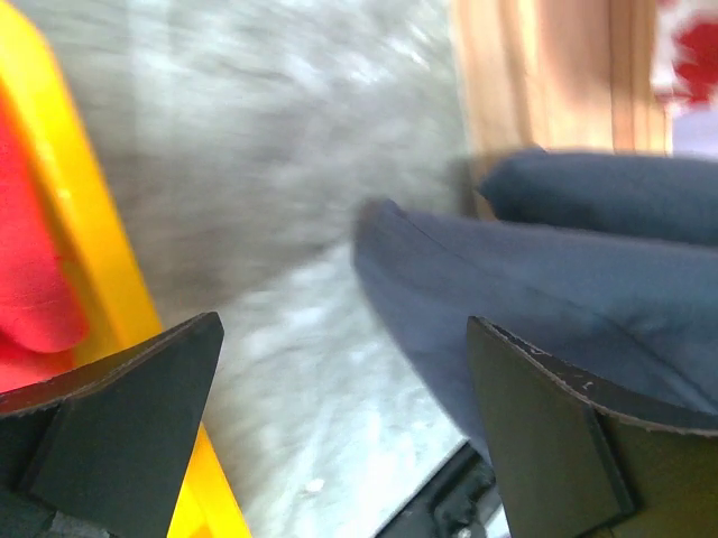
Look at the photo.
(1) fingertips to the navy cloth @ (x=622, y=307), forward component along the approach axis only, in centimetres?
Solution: 1.1 centimetres.
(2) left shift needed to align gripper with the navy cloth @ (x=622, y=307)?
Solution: No.
